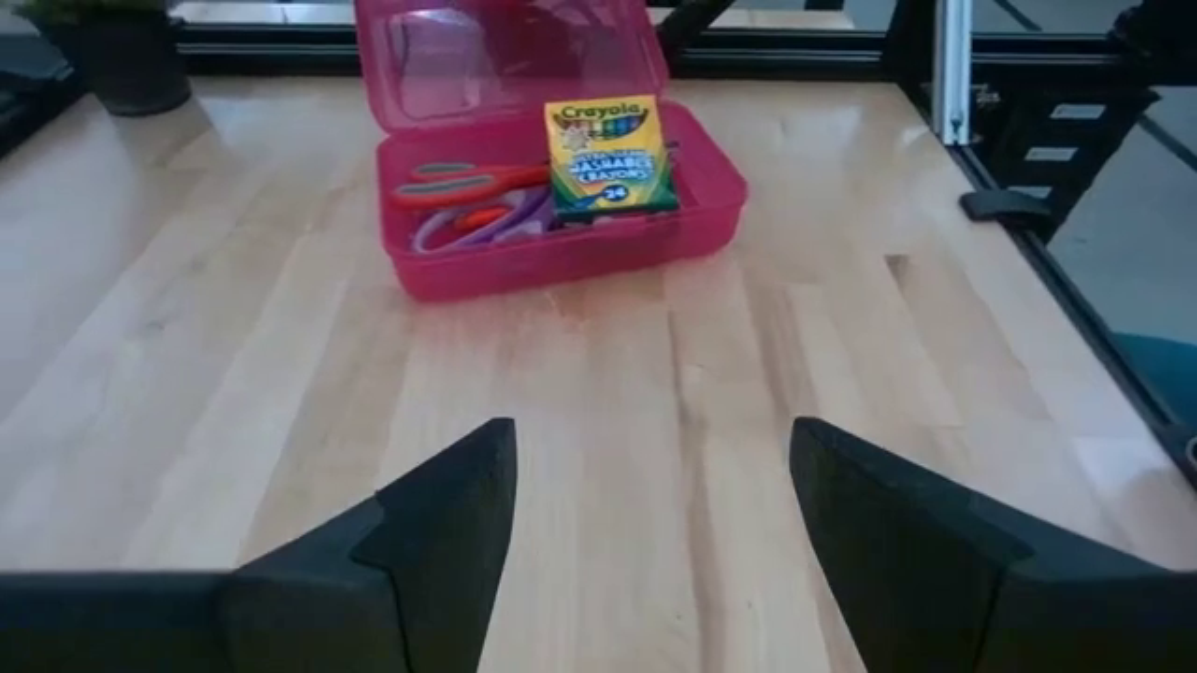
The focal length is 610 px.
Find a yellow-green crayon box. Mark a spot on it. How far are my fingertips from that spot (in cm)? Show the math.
Where the fingertips would meet: pixel (659, 447), depth ≈ 11.0 cm
Yellow-green crayon box: pixel (606, 157), depth ≈ 36.5 cm
Forward = object depth − fingertip depth = 36.5 − 11.0 = 25.5 cm
Right of the fingertips ≈ -0.8 cm
Down from the fingertips ≈ -13.0 cm
Straight-line distance = √(forward² + right² + down²) = √(25.5² + (-0.8)² + (-13.0)²) = 28.6 cm
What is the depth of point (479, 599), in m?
0.085
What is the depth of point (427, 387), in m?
0.306
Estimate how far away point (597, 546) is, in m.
0.250
